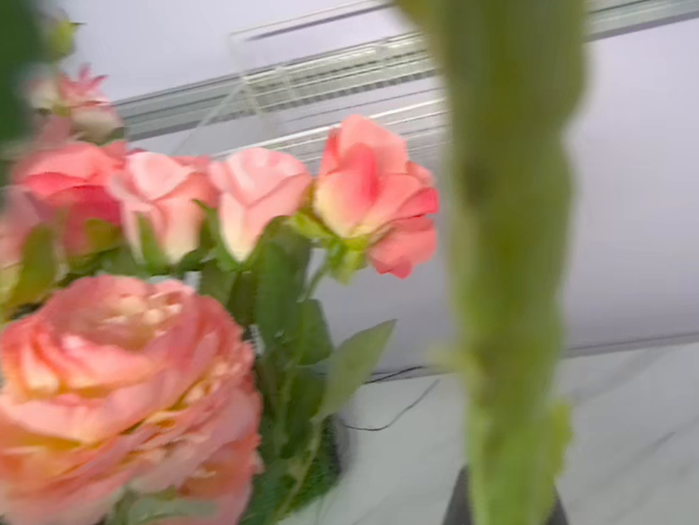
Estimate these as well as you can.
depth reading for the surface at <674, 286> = 59.8 cm
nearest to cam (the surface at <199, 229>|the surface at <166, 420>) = the surface at <166, 420>
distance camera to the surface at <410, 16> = 7.0 cm
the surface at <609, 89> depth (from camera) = 49.5 cm
